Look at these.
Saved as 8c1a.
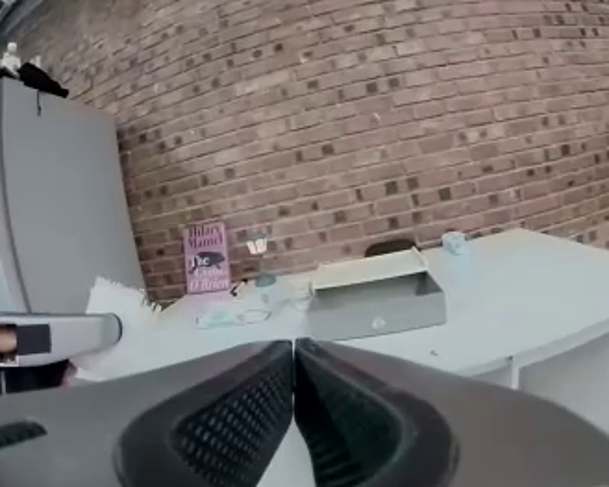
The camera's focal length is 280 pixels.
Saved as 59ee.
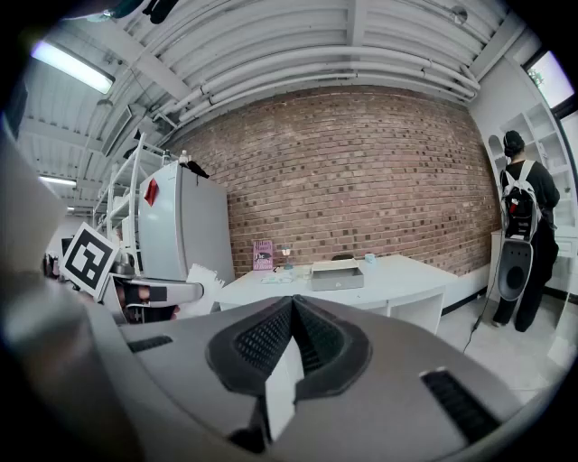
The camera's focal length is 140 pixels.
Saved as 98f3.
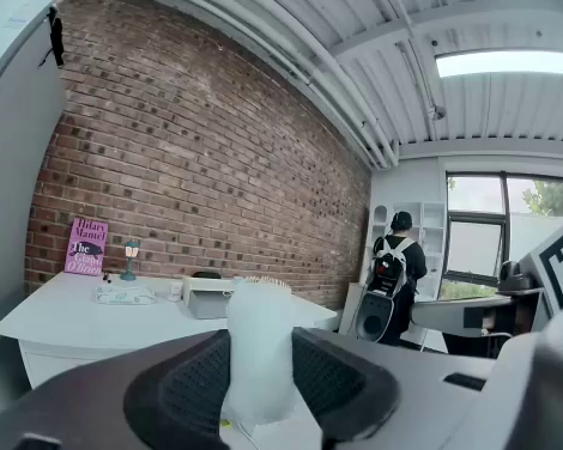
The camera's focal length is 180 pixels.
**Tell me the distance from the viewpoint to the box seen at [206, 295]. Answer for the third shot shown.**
The box seen at [206, 295] is at a depth of 24 inches.

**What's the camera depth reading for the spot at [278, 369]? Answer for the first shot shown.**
Relative to the camera, the spot at [278, 369] sits at a depth of 4 inches.

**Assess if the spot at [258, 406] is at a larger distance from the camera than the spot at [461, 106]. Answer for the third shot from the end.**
no

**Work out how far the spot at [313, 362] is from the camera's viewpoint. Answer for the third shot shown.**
Along the camera's viewing axis, the spot at [313, 362] is 3 inches out.

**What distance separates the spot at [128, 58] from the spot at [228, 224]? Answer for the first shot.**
The direct distance between the spot at [128, 58] and the spot at [228, 224] works out to 35 inches.

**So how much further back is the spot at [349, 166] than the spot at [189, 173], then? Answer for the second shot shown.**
The extra depth of the spot at [349, 166] over the spot at [189, 173] is 11 inches.

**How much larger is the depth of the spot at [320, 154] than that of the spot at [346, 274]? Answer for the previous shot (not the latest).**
Compared with the spot at [346, 274], the spot at [320, 154] is farther from the lens by 16 inches.

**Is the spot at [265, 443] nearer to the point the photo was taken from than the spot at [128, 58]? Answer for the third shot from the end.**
yes

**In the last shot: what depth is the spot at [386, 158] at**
The spot at [386, 158] appears at a camera distance of 99 inches.

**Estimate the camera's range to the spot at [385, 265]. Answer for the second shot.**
The range from the camera to the spot at [385, 265] is 30 inches.

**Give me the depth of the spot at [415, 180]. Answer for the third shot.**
Seen from the camera, the spot at [415, 180] lies at a depth of 95 inches.

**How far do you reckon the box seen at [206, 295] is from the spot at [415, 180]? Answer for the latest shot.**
The real-world distance between the box seen at [206, 295] and the spot at [415, 180] is approximately 120 inches.

